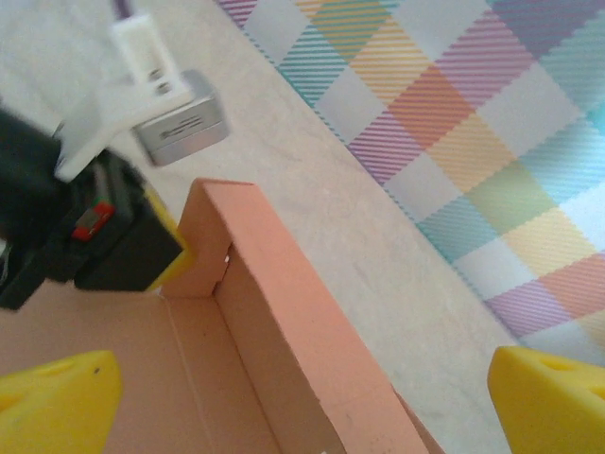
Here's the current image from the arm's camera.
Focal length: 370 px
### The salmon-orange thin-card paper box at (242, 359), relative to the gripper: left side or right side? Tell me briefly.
Left, that's it.

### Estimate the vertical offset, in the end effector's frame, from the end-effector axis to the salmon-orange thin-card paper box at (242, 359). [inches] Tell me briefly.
You'd move 5.1 inches down.

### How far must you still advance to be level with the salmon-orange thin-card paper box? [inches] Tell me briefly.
It's 5.1 inches.

